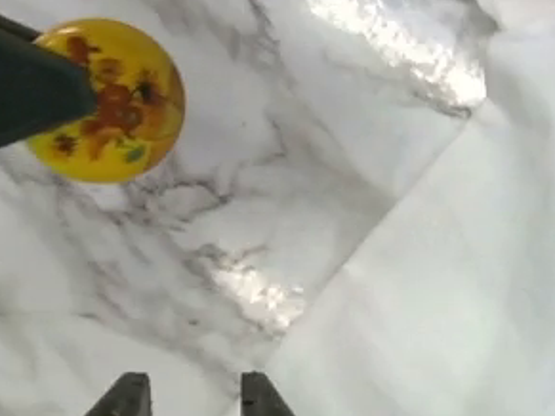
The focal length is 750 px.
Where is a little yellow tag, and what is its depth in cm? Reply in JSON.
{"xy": [132, 130], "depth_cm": 19.1}
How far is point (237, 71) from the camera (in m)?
0.281
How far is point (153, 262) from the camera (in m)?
0.305
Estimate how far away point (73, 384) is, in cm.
33.0
